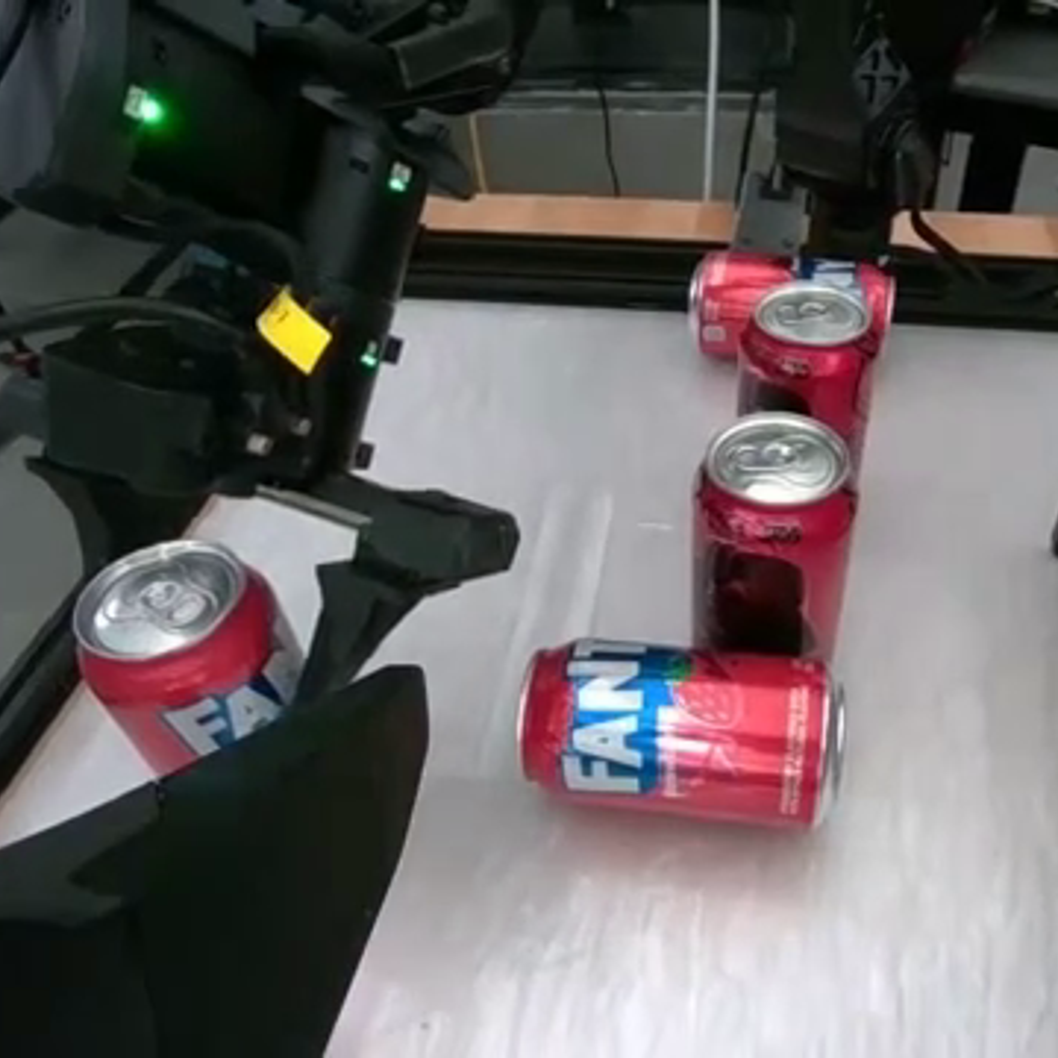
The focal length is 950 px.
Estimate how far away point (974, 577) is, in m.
0.484
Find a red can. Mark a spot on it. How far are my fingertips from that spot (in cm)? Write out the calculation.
Where the fingertips would meet: pixel (757, 704), depth ≈ 11.0 cm
Red can: pixel (665, 730), depth ≈ 35.1 cm
Ahead = object depth − fingertip depth = 35.1 − 11.0 = 24.1 cm
Right of the fingertips ≈ -1.1 cm
Down from the fingertips ≈ 5.2 cm
Total distance = √(ahead² + right² + down²) = √(24.1² + (-1.1)² + 5.2²) = 24.7 cm
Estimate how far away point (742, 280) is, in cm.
57.9
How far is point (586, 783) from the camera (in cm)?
35.9
